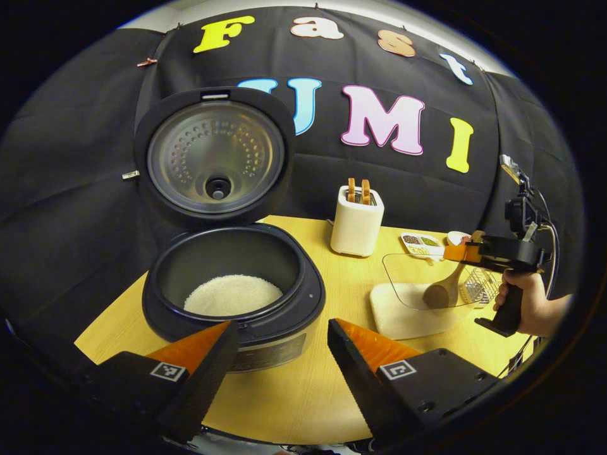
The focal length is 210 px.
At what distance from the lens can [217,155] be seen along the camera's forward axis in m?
0.260

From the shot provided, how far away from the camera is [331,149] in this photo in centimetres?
71.3

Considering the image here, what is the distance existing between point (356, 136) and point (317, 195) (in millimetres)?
313

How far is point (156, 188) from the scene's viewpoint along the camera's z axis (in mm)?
243

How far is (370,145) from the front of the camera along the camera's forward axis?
0.696 meters

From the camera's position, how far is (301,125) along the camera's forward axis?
67.5cm

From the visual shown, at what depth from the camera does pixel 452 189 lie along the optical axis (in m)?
0.722

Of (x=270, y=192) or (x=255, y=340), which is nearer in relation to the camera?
(x=255, y=340)

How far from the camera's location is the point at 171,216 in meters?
0.280

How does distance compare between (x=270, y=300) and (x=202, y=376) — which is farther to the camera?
(x=270, y=300)

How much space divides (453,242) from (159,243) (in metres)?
1.302

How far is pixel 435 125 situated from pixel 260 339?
0.980 m

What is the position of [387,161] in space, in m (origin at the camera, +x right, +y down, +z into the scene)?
(0.340, -0.296, 0.717)

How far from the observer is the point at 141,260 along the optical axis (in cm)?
73.1

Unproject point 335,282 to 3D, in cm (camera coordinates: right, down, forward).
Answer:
(7.6, 14.4, 44.7)

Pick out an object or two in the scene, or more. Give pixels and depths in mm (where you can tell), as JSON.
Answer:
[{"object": "rice cooker", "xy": [234, 284], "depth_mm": 334}, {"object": "wire holder", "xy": [478, 284]}, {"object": "white toaster", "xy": [356, 221], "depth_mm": 501}, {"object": "pale mat", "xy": [404, 313], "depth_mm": 334}, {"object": "wooden table", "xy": [307, 392]}, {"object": "clear glass bowl", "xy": [421, 282]}]

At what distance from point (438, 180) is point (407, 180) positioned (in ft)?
0.537

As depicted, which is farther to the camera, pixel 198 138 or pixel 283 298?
pixel 198 138
